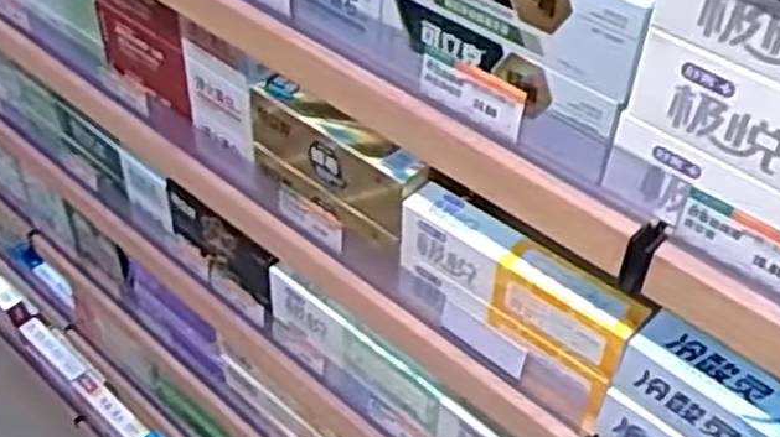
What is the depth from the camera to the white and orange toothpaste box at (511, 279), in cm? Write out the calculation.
Edges: (401, 217), (623, 347)
True size parallel to the image plane ≈ 19.2 cm
Size in pixels = √((623 - 401)² + (347 - 217)²) = 257 px
Focal length ≈ 930 px
Distance from the camera = focal length · true size / size in pixels = 930 · 19.2 / 257 = 69.5 cm
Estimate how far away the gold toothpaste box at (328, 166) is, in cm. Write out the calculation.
Edges: (252, 87), (416, 188)
True size parallel to the image plane ≈ 15.8 cm
Size in pixels = √((416 - 252)² + (188 - 87)²) = 193 px
Distance from the camera = focal length · true size / size in pixels = 930 · 15.8 / 193 = 76.1 cm
